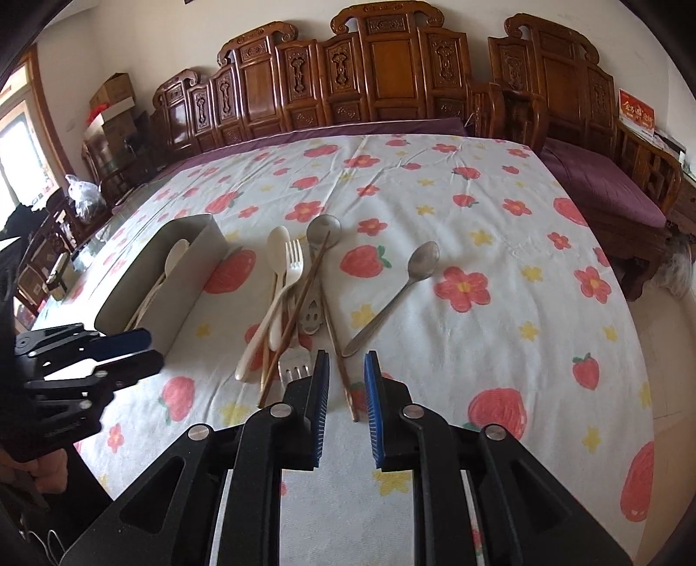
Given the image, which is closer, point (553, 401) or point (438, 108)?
point (553, 401)

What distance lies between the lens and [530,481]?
0.145 feet

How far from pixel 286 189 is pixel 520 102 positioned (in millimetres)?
740

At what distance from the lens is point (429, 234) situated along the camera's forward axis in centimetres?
29.2

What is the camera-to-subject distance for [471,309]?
0.220 meters

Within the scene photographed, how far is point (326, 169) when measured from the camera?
0.457m

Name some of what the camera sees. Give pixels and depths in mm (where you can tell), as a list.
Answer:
- purple cushion (600, 187)
- grey metal tray (192, 279): 279 mm
- lone metal spoon (423, 259): 250 mm
- cream fork (289, 279): 264 mm
- metal fork (296, 365): 198 mm

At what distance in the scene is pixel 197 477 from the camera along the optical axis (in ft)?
0.153

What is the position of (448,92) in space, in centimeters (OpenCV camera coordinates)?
(44.3, -87.1, 85.9)

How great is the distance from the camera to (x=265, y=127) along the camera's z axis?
1196 mm

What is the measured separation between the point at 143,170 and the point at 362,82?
158.1cm

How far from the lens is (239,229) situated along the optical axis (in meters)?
0.374

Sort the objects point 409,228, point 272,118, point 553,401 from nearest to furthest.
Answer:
1. point 553,401
2. point 409,228
3. point 272,118

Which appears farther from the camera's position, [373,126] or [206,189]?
[373,126]

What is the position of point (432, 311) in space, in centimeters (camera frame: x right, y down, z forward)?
(7.5, 1.5, 22.6)

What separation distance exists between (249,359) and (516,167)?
52.1cm

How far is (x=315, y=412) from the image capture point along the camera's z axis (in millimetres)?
79

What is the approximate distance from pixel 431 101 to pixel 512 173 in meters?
0.833
